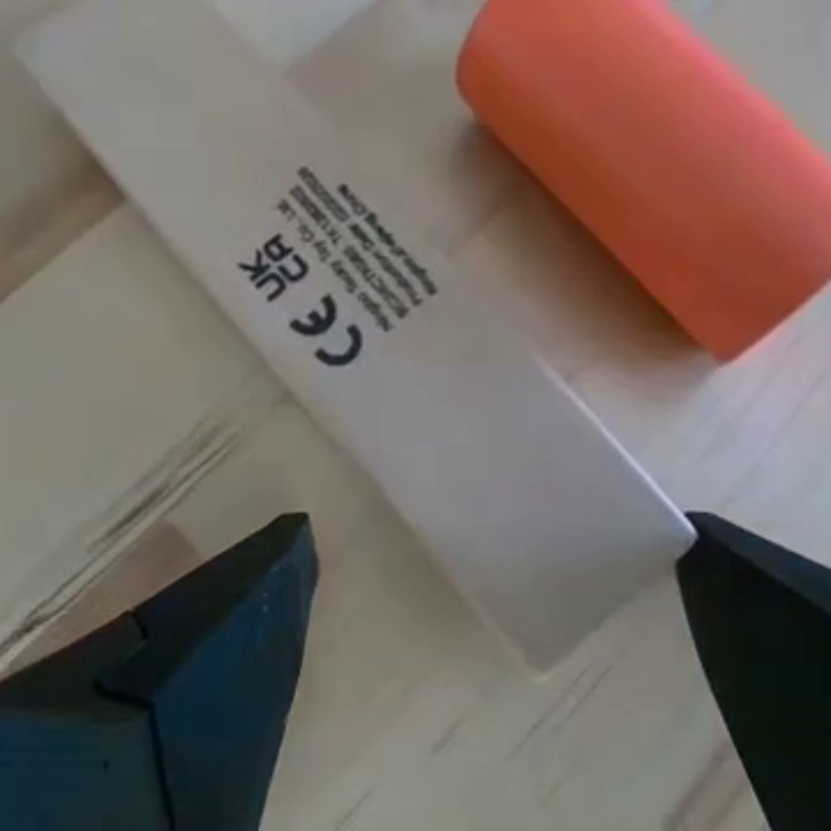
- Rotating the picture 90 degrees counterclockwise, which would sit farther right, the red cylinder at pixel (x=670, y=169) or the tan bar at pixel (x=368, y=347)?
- the tan bar
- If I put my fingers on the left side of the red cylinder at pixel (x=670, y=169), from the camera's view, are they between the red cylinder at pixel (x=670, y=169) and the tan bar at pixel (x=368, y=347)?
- yes
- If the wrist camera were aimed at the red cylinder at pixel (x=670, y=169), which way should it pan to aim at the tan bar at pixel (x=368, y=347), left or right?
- left
